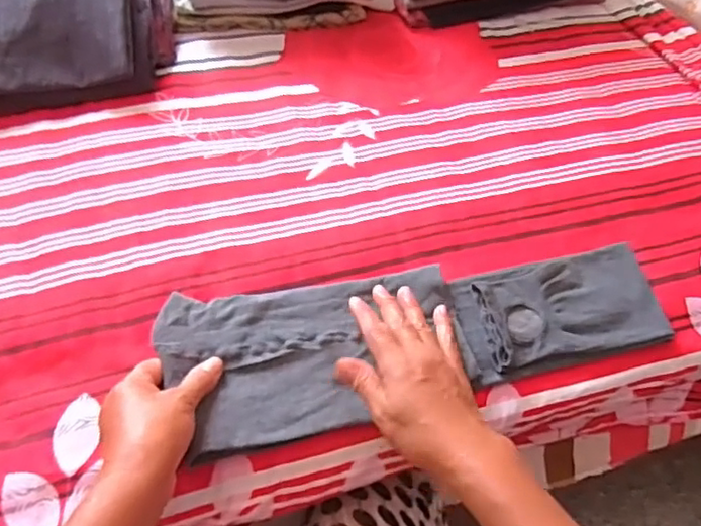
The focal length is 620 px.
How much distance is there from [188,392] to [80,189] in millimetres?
272

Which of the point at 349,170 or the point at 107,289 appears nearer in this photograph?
the point at 107,289

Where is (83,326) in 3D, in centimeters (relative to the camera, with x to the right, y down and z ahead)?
(-22.9, 5.5, 56.0)

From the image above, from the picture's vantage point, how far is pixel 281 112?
719 millimetres

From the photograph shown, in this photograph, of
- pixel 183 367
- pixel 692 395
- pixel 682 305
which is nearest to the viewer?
pixel 183 367

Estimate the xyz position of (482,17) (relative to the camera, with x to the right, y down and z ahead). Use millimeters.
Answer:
(181, -336, 831)

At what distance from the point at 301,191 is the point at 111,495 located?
0.344 metres

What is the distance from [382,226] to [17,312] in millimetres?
327

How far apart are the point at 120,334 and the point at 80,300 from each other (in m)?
0.050

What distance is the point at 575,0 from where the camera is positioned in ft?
2.798

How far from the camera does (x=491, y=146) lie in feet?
2.229

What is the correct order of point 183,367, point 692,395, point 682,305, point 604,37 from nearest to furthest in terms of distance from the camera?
point 183,367
point 682,305
point 692,395
point 604,37

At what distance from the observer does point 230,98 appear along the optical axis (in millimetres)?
726

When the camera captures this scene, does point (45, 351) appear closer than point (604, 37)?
Yes

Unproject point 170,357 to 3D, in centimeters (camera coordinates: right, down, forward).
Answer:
(-14.4, 7.6, 51.8)

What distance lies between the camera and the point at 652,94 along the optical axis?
0.727 m

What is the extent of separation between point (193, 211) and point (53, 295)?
144 millimetres

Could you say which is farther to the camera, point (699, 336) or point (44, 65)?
point (44, 65)

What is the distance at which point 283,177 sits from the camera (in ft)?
2.140

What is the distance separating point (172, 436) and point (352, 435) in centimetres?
14.5

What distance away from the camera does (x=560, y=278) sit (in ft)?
1.905

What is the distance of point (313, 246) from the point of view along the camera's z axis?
1.968 feet

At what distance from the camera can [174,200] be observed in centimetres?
63.4
